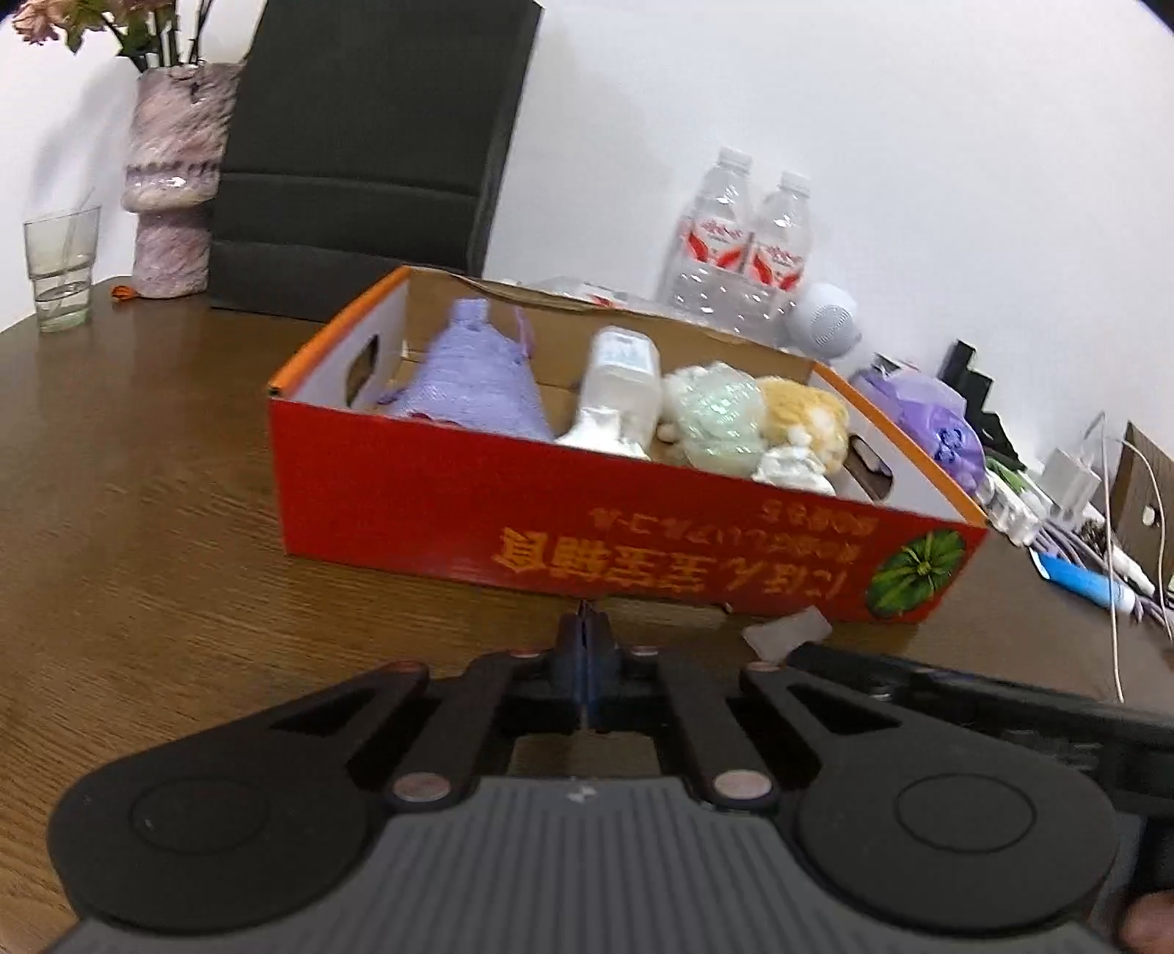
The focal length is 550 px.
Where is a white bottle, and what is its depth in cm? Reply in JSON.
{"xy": [620, 382], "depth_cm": 27.7}
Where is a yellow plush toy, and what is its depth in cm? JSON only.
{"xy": [803, 419], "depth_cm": 30.2}
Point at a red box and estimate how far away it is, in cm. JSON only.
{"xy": [587, 529], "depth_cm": 19.3}
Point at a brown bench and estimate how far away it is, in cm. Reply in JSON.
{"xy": [146, 456], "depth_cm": 21.4}
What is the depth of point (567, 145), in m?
0.447
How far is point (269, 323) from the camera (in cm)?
38.6
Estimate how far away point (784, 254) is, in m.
0.454
